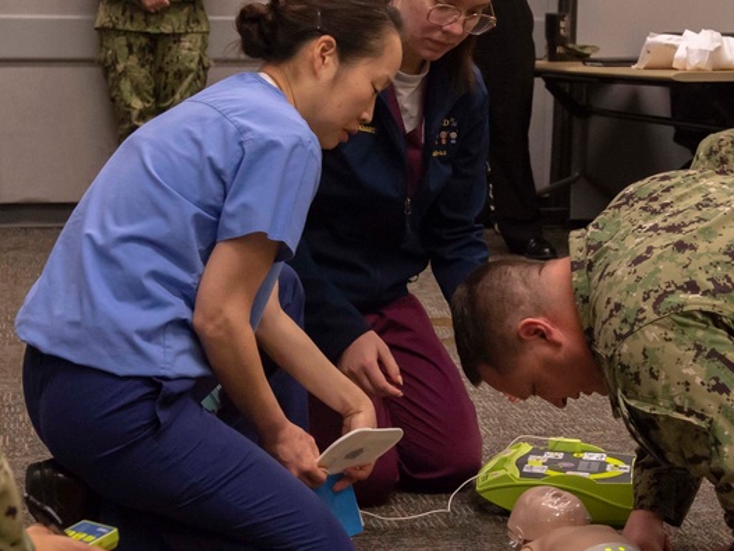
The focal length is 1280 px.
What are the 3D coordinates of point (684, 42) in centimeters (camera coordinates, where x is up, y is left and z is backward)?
(93, -127, -518)

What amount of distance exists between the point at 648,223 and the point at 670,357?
24cm

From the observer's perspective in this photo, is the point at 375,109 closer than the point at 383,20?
No

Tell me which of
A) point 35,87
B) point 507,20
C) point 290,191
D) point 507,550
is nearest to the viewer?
point 290,191

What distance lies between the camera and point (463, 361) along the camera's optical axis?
2.00 m

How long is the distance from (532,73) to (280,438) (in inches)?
131

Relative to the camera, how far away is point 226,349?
191cm

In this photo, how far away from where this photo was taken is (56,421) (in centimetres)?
191

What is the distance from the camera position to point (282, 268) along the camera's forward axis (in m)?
2.32

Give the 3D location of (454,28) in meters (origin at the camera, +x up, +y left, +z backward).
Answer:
(0.48, -0.17, -2.47)

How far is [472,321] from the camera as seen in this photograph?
193 cm

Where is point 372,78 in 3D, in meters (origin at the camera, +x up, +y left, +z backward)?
(0.32, -0.01, -2.07)

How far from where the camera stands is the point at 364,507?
253cm

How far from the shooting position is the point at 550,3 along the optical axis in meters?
6.29

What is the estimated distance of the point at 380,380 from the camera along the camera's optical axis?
2442mm

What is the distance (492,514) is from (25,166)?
422cm

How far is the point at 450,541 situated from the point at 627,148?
4.12 metres

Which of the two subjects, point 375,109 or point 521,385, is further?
point 375,109

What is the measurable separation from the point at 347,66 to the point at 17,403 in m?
1.43

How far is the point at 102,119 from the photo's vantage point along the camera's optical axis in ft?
20.2

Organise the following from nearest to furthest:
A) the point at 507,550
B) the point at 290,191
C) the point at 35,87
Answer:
the point at 290,191
the point at 507,550
the point at 35,87

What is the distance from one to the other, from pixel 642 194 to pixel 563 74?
3471mm

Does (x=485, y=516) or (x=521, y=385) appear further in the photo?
(x=485, y=516)
